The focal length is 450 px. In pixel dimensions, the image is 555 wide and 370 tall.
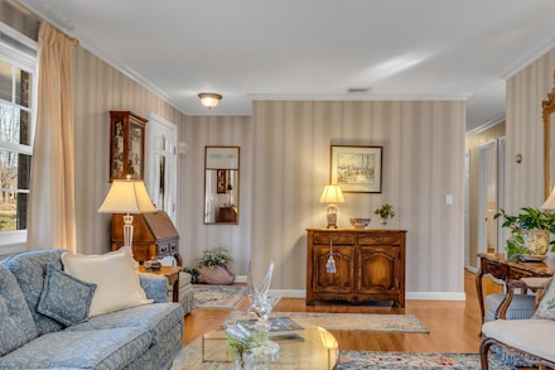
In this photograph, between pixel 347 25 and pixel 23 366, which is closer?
pixel 23 366

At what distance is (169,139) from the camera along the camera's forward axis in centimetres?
621

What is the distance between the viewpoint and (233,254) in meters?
6.89

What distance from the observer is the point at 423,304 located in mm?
5136

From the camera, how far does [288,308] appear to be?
493cm

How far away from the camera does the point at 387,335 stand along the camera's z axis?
389 centimetres

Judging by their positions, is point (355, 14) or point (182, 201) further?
point (182, 201)

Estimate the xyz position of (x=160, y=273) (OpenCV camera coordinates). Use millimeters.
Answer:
(-922, 704, 3620)

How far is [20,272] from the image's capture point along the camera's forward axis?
2.53m

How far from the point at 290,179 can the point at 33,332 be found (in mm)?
3662

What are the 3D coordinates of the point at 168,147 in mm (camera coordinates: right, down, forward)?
(-1452, -500, 6176)

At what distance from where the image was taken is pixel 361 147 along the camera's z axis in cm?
555

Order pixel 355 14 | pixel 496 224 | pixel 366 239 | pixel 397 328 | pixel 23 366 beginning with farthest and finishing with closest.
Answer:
pixel 496 224 → pixel 366 239 → pixel 397 328 → pixel 355 14 → pixel 23 366

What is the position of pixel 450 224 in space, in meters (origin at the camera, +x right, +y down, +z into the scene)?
(2.13, 0.48, 5.44)

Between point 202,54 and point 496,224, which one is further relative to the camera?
point 496,224

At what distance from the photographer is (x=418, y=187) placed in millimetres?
5497

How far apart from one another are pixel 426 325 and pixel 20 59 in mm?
4036

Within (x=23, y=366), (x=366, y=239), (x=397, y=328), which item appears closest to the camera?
(x=23, y=366)

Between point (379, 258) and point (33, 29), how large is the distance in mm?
3877

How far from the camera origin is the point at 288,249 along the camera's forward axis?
560 centimetres

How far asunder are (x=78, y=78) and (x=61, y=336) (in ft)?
7.81

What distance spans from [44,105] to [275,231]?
3060mm

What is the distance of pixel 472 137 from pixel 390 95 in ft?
10.8
